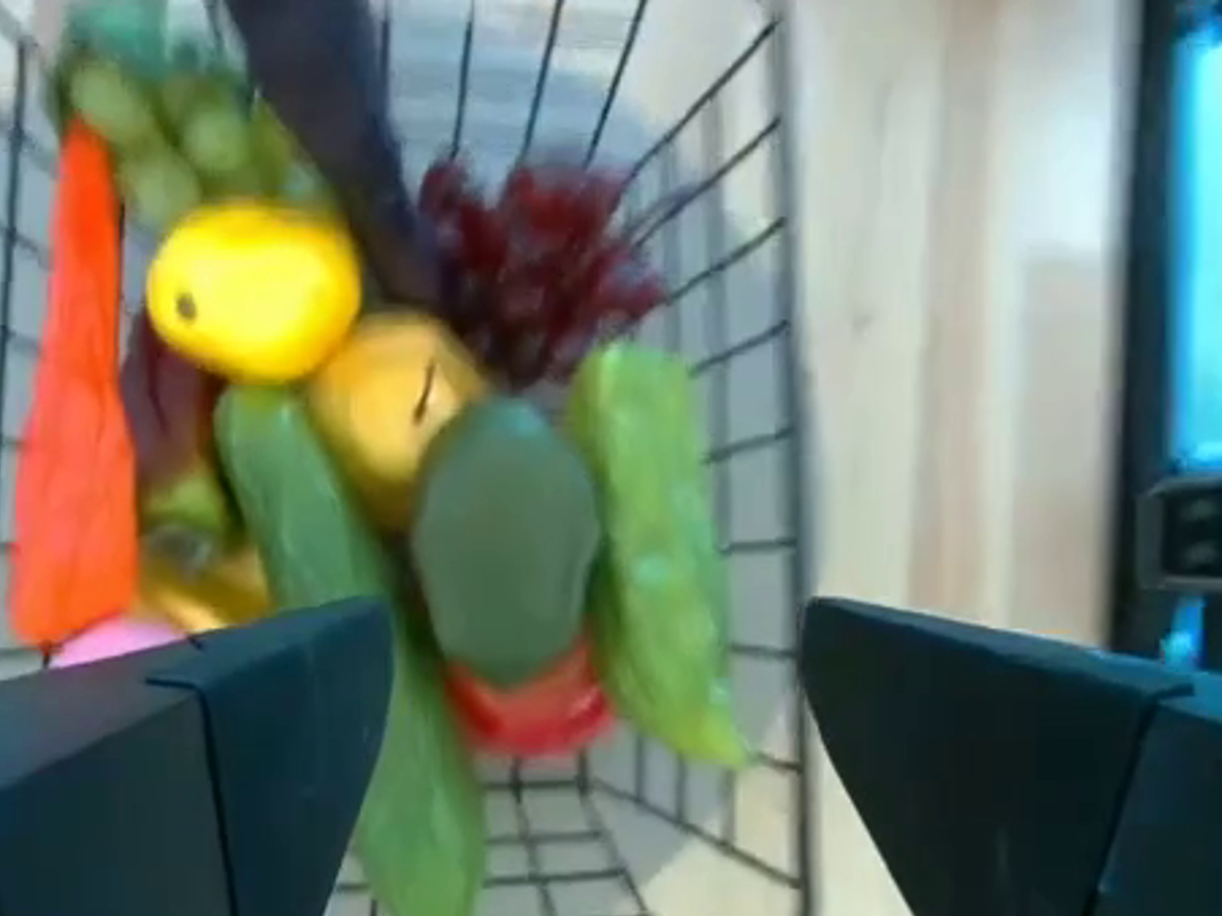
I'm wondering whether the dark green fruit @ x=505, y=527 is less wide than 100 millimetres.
yes

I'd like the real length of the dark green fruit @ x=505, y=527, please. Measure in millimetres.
70

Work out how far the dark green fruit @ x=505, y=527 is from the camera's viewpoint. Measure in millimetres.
219

